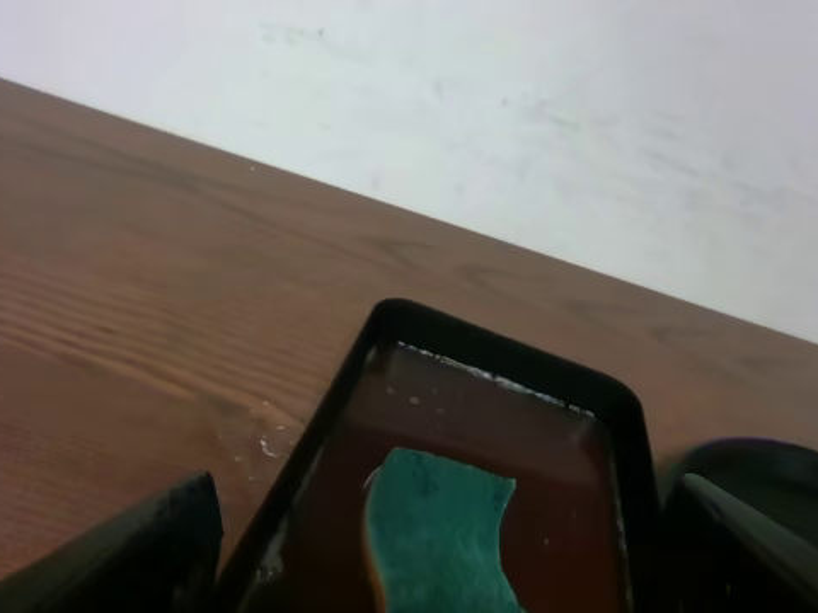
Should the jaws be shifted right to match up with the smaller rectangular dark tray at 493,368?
Yes.

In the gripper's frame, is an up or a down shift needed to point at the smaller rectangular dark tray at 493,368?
Down.

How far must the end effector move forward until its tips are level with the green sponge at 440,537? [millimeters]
About 104 millimeters.

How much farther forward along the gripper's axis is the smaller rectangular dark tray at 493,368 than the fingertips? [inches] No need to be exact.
About 10 inches.

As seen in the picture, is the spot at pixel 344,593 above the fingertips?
No.

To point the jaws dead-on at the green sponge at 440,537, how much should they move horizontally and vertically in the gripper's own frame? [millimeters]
Left 1 millimeter, down 128 millimeters.

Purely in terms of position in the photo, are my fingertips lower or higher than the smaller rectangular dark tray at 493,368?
In the photo, the fingertips appear lower than the smaller rectangular dark tray at 493,368.

